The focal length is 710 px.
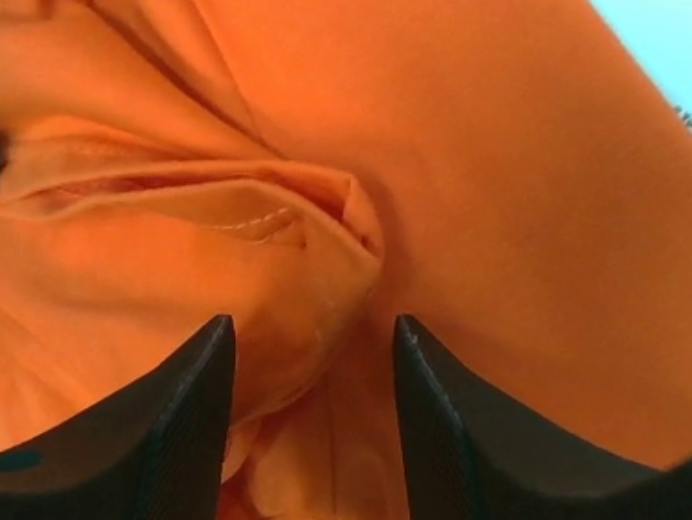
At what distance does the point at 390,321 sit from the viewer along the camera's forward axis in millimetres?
155

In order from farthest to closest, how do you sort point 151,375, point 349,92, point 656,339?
point 349,92, point 656,339, point 151,375

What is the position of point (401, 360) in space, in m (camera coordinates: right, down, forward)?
(0.010, 0.019, 0.133)

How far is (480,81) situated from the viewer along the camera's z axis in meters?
0.147

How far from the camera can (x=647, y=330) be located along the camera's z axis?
5.33 inches

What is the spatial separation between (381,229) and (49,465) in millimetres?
95

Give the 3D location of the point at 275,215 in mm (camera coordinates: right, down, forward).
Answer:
(-16, -10, 157)

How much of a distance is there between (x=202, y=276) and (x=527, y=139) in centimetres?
8.0

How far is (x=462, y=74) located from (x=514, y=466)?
0.316ft

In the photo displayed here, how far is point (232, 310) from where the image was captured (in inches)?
6.42

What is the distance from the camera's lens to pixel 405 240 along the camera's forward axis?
15.3 cm

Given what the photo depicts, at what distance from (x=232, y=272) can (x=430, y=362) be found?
0.216 ft

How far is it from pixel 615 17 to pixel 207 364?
0.105 m

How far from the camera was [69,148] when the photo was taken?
16.8cm

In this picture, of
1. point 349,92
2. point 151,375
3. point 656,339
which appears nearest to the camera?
point 151,375

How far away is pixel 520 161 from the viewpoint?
14.4 centimetres

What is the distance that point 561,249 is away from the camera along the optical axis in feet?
0.463

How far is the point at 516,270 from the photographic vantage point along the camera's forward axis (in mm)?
144

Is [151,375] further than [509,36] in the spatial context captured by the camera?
No

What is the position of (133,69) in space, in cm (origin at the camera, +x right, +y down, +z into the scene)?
(-5.0, -4.5, 16.4)

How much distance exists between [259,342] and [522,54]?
0.272ft

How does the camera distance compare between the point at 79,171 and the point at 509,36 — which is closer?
the point at 509,36
